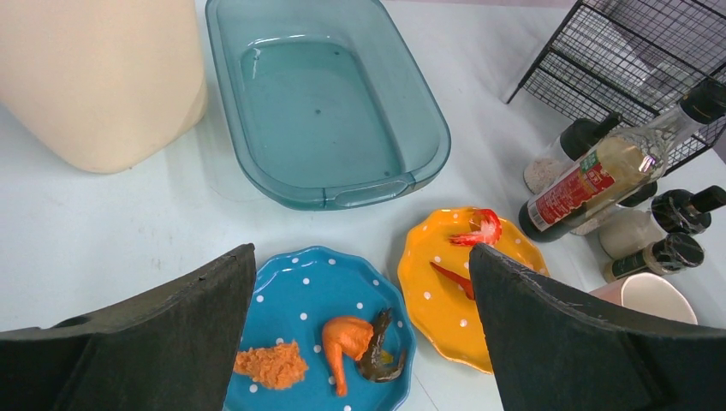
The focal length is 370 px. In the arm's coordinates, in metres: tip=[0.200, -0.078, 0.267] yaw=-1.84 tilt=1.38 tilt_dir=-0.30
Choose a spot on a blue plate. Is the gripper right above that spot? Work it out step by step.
Blue plate: pixel (321, 284)
Where the gripper would land: (316, 347)
Error right in the picture ≈ 0.001 m
Error up in the picture ≈ 0.065 m
Picture right, in the arm's axes = (cos(yaw), sin(yaw)) = (cos(-1.84), sin(-1.84)) = (-0.266, -0.964)
Picture up, in the arm's axes = (-sin(yaw), cos(yaw)) = (0.964, -0.266)
Move = error right · picture right + error up · picture up = 0.001 · (-0.266, -0.964) + 0.065 · (0.964, -0.266) = (0.062, -0.018) m
Target = tip + move = (0.200, -0.078) + (0.062, -0.018) = (0.262, -0.096) m
Length of the move = √(0.062² + (-0.018)²) = 0.065 m
Lined up (within 0.02 m)? 0.065 ≥ 0.02, so no
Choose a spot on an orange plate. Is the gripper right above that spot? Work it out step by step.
Orange plate: pixel (442, 312)
Where the gripper would land: (316, 347)
Error right in the picture ≈ 0.138 m
Error up in the picture ≈ 0.040 m
Picture right, in the arm's axes = (cos(yaw), sin(yaw)) = (cos(-1.84), sin(-1.84)) = (-0.266, -0.964)
Picture up, in the arm's axes = (-sin(yaw), cos(yaw)) = (0.964, -0.266)
Move = error right · picture right + error up · picture up = 0.138 · (-0.266, -0.964) + 0.040 · (0.964, -0.266) = (0.002, -0.144) m
Target = tip + move = (0.200, -0.078) + (0.002, -0.144) = (0.202, -0.222) m
Length of the move = √(0.002² + (-0.144)²) = 0.144 m
Lined up (within 0.02 m)? 0.144 ≥ 0.02, so no
